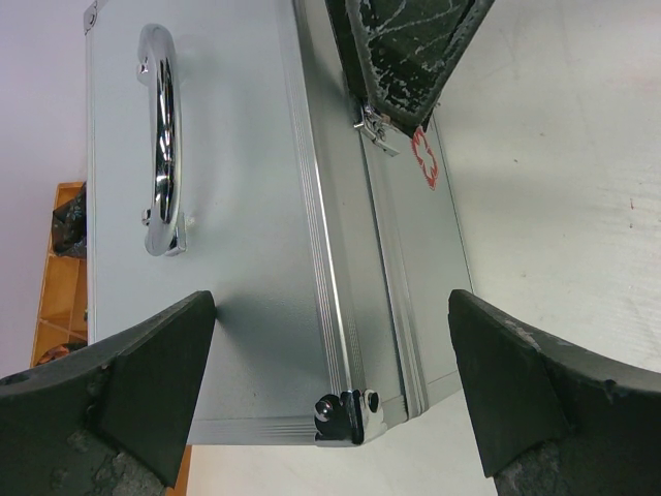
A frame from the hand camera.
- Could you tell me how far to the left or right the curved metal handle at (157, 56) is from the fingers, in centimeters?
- Left by 7.0 centimeters
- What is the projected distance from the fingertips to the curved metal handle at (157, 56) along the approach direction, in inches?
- Approx. 3.3 inches
